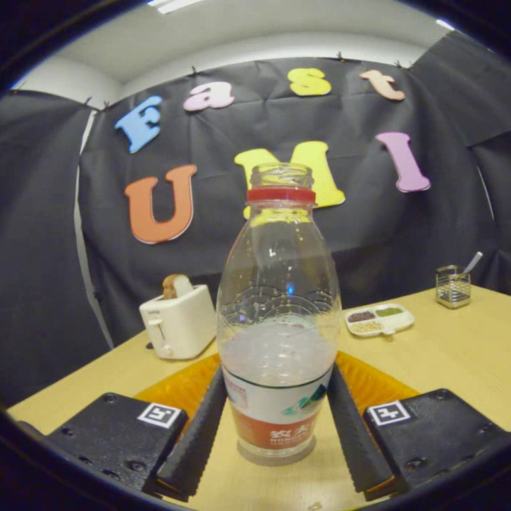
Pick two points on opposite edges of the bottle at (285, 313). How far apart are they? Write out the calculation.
True size: about 5.9 cm
Opposite edges: (216, 315), (341, 312)
Size in pixels = sqrt((341 - 216)^2 + (315 - 312)^2) = 125 px
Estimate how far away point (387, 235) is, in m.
0.71
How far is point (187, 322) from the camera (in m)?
0.48
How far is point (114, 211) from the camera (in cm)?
75.2
